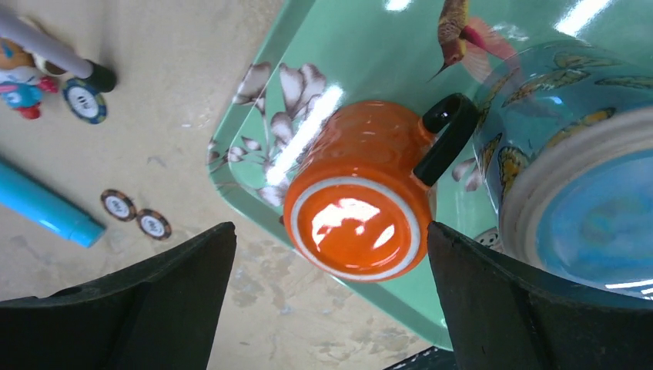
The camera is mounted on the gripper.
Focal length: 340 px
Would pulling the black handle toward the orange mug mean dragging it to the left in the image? yes
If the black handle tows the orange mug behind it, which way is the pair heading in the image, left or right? right
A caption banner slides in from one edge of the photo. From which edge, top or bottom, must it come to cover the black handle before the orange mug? top
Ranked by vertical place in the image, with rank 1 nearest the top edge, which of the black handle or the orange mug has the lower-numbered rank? the black handle
